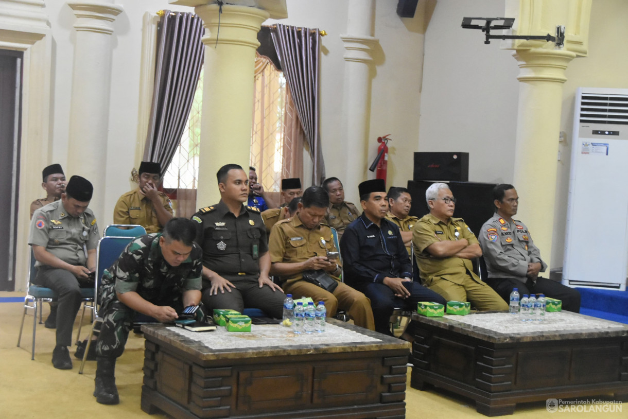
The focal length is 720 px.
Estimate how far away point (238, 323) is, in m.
3.859
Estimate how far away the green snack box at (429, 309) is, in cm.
468.8
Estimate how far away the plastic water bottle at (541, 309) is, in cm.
484.8
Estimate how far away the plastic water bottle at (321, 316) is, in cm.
411.7
